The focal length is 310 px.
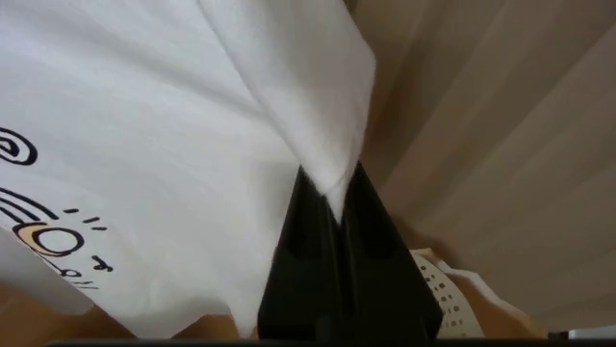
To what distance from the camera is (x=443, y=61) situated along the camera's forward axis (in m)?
0.606

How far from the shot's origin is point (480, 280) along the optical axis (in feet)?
3.723

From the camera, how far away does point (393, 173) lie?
3.044 feet

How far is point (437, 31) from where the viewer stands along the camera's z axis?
1.866 ft

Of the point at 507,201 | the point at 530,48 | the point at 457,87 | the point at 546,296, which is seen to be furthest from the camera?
the point at 546,296

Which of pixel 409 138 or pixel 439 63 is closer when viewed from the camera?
pixel 439 63

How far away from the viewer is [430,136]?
75.8cm

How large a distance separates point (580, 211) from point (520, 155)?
0.659ft

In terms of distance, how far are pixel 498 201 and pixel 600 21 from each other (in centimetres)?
46.6

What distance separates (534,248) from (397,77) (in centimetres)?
62.4

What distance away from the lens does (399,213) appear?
107.0 centimetres

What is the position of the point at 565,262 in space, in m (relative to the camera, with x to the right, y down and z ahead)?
(0.706, 0.238, 0.838)

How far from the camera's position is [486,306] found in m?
1.155

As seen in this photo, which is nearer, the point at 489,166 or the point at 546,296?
the point at 489,166

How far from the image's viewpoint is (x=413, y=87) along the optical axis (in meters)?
0.683

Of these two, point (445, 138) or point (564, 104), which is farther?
point (445, 138)

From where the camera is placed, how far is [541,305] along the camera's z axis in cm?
104.2

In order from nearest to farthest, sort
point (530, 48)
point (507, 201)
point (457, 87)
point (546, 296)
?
1. point (530, 48)
2. point (457, 87)
3. point (507, 201)
4. point (546, 296)

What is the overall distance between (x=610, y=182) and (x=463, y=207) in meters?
0.327

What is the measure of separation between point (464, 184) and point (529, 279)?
17.54 inches

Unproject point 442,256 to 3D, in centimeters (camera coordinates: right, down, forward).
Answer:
(50.1, 30.2, 114.6)

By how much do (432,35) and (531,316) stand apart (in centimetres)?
112.0

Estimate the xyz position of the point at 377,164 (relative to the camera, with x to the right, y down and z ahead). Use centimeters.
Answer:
(21.5, -3.3, 94.2)
